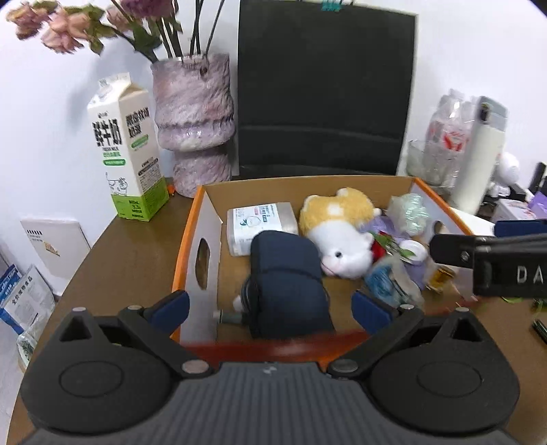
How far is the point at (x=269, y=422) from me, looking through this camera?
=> roughly 41 mm
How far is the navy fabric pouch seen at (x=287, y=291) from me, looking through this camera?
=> roughly 207 mm
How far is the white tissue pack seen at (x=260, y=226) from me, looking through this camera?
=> roughly 294 mm
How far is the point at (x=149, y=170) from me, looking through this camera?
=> roughly 356 mm
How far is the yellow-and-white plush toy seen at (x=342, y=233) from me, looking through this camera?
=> roughly 278 mm
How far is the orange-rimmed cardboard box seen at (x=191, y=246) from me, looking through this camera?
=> roughly 243 mm
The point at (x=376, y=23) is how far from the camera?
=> roughly 240 mm
